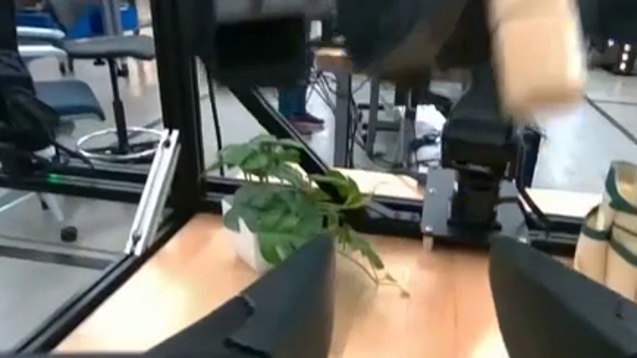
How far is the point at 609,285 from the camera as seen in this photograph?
383 millimetres

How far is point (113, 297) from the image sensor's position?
0.47 metres

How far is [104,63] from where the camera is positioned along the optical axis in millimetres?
2568

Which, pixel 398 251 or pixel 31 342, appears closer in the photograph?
pixel 31 342

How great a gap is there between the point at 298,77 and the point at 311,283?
11.1 cm

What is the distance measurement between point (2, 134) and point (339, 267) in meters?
0.48

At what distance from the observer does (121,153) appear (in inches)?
102.82

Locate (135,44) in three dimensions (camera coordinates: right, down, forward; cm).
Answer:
(-91.7, -68.3, 252.7)

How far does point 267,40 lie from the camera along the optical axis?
0.17 m

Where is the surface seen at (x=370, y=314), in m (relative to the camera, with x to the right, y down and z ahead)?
(0.049, 0.126, 0.439)

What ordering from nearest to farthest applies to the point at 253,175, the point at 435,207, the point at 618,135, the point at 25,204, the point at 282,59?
the point at 282,59
the point at 253,175
the point at 435,207
the point at 25,204
the point at 618,135

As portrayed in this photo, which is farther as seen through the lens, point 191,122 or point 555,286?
point 191,122

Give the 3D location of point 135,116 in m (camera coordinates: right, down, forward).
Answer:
(-1.172, -0.406, 3.237)

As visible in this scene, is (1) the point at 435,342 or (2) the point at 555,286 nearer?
(2) the point at 555,286

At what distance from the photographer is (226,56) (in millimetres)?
170

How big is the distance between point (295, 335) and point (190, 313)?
403mm

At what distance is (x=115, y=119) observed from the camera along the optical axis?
110.82 inches

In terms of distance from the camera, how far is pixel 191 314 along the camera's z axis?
445 mm

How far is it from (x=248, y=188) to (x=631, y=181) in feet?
1.12

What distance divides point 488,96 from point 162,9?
35.9 cm

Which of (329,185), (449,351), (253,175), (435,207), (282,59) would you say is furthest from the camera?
(435,207)

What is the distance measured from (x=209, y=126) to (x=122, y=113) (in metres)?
2.45

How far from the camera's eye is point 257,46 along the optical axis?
172 mm
